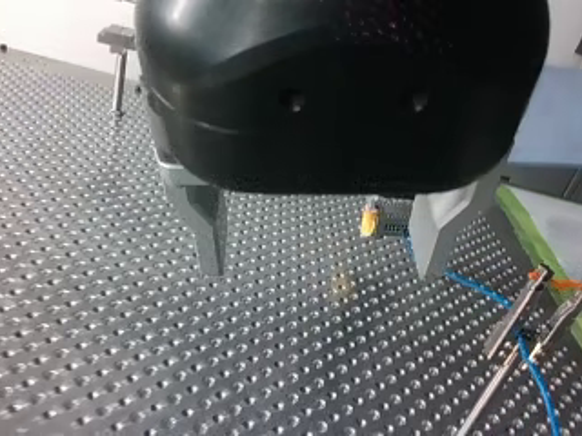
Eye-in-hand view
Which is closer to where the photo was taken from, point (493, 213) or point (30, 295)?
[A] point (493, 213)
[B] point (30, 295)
[B] point (30, 295)
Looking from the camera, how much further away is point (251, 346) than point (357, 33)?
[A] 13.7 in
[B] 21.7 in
[A] 13.7 in
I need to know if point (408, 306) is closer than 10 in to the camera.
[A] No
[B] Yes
[A] No
